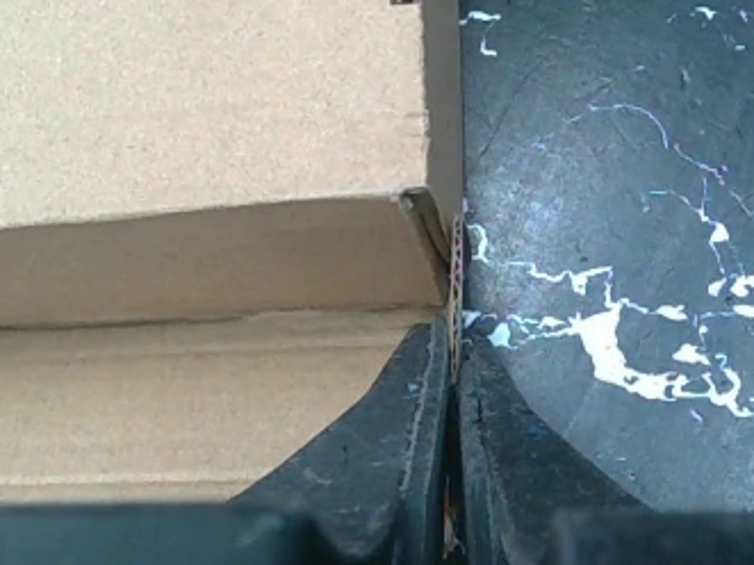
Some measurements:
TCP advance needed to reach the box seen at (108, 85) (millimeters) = 23
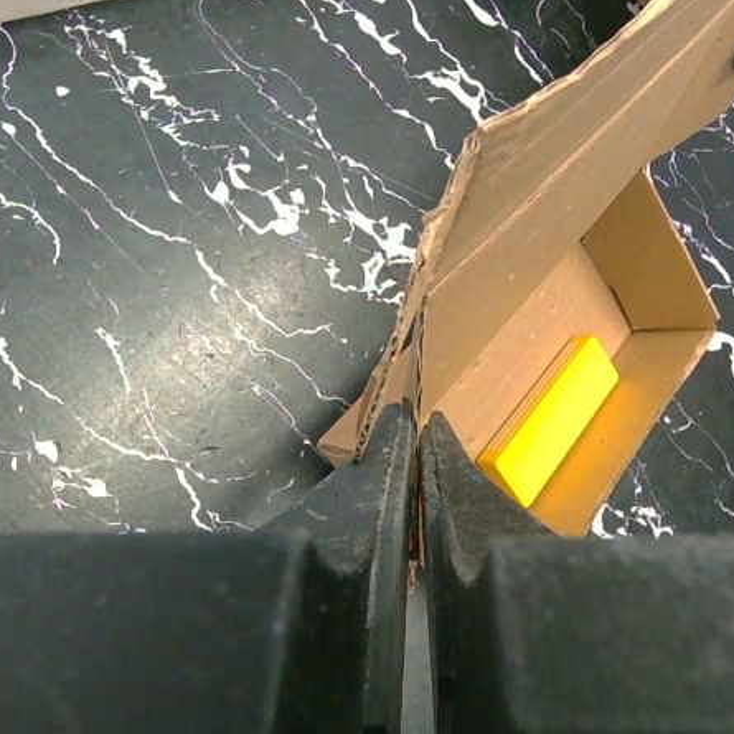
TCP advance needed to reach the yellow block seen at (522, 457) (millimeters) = 65
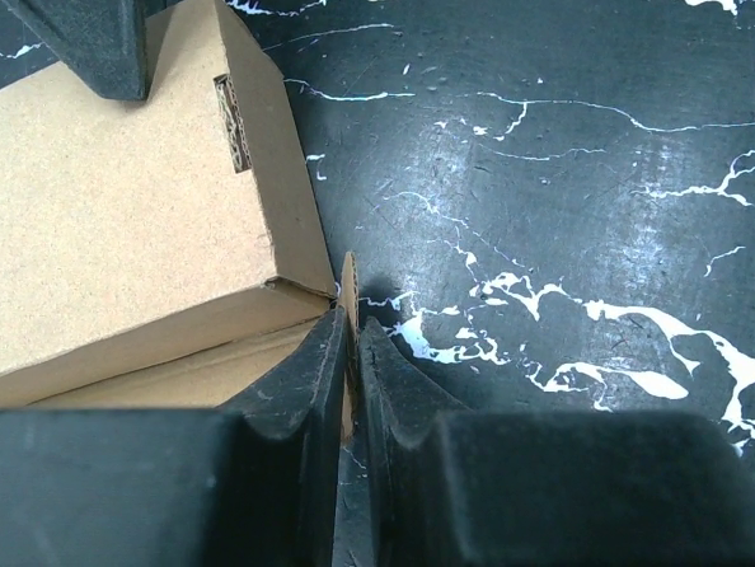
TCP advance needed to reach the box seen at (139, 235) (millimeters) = 11
